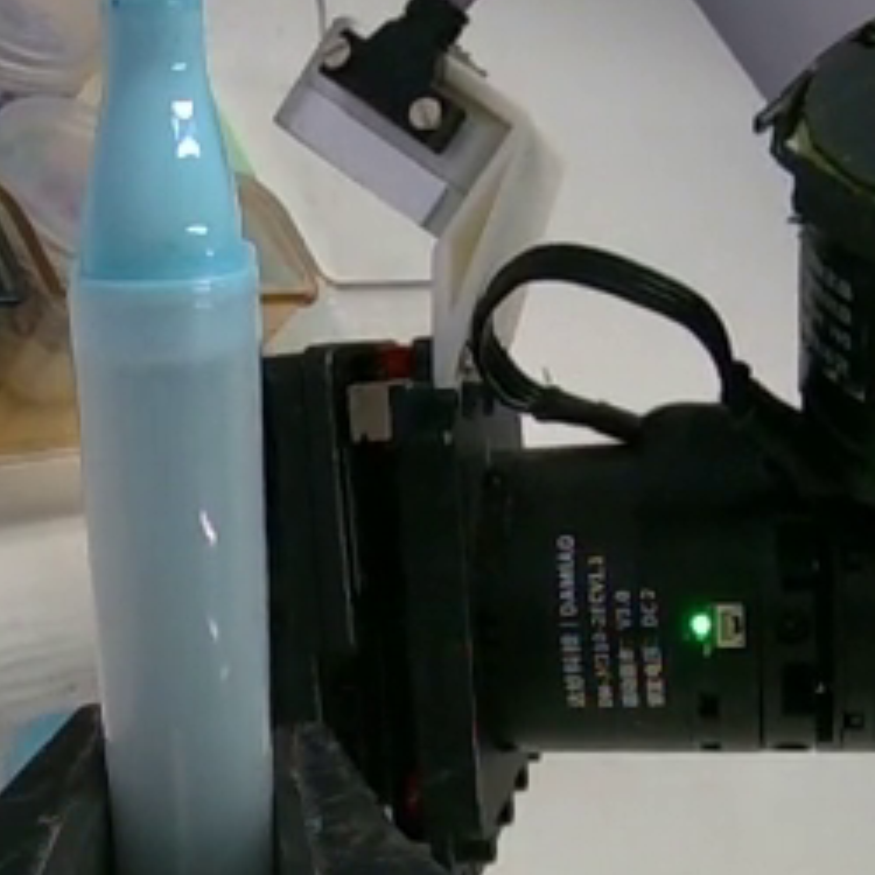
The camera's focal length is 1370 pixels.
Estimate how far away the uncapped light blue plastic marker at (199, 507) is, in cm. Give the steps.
True size ≈ 1.4 cm
Edges: (90, 514), (265, 504)
Size in the image = √((265 - 90)² + (514 - 504)²) = 175 px
Distance = focal length × true size / size in the image = 1370 × 1.4 / 175 = 11.0 cm
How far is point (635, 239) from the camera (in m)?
0.60
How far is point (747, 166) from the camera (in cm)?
70.4
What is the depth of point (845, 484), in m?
0.20
